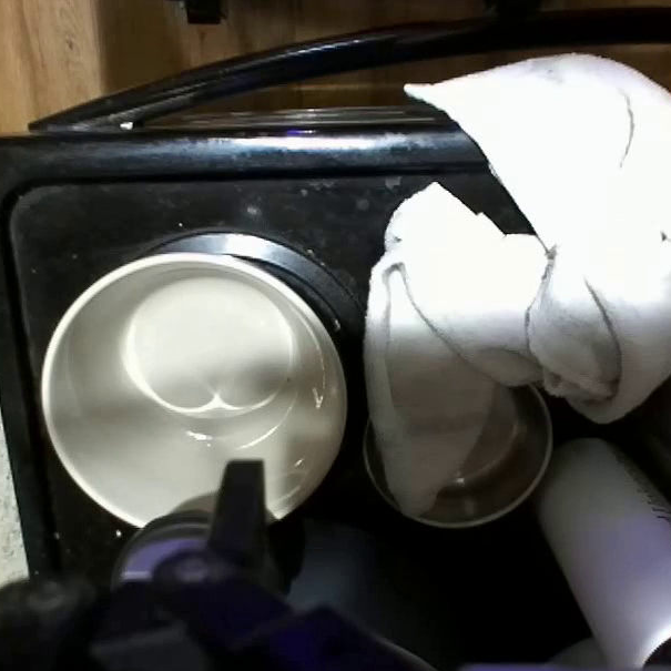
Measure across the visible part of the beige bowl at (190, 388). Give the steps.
Physical span ≈ 16.1 cm
Edges: (40, 395), (345, 380)
Apparent span = √((345 − 40)² + (395 − 380)²) = 305 px
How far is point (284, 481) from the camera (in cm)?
45.2
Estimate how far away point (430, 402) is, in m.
0.462
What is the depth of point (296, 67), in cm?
48.7
